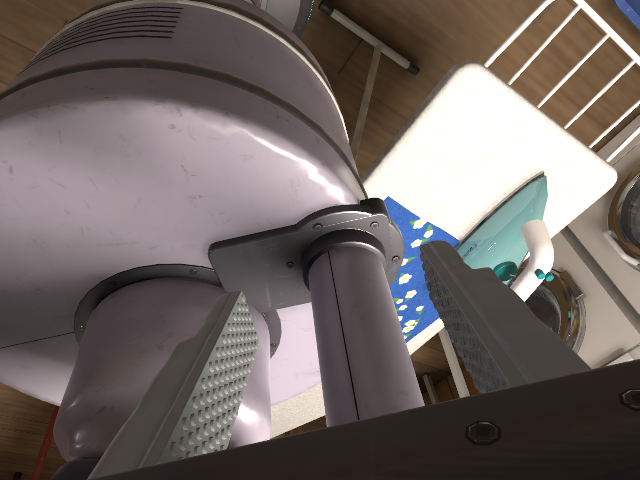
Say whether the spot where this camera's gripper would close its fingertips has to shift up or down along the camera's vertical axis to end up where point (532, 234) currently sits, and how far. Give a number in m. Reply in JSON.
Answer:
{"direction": "up", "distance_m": 0.030}

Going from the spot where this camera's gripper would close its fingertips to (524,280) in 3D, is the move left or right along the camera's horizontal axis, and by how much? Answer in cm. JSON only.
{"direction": "right", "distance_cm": 30.4}

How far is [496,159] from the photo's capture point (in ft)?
2.351

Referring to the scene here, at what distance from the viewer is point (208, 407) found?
0.406ft

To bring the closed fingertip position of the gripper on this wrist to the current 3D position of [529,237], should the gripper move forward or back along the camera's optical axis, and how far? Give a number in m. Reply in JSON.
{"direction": "forward", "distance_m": 0.526}

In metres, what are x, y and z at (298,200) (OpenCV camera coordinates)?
(-0.014, -0.026, 0.300)

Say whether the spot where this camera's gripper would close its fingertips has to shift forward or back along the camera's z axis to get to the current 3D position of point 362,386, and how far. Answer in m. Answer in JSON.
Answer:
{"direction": "forward", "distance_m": 0.043}

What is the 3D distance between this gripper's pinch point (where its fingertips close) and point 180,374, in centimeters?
7.5

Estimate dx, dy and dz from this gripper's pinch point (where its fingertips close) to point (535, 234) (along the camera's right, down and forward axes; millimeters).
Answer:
(320, -30, 520)

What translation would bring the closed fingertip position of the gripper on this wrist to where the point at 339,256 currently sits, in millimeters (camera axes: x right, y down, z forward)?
(6, -11, 113)

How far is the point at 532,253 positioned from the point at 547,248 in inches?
0.86

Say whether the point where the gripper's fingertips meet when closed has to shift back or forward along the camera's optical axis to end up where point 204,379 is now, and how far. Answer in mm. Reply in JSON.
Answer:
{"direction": "back", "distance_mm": 59}

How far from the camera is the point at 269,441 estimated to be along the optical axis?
7.4 centimetres

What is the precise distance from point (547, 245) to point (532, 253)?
2.4 cm

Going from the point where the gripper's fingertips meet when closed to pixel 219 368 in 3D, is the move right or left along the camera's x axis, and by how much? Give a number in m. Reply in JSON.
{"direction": "left", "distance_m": 0.036}

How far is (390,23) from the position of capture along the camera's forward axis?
1415 millimetres

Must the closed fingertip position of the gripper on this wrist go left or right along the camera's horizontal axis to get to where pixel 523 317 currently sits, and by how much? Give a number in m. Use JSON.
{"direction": "right", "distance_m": 0.041}

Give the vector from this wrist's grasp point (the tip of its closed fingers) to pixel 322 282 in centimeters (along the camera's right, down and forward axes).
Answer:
(-0.5, 0.5, 10.6)

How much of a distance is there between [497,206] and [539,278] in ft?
0.472

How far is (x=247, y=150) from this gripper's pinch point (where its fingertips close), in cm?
12.5
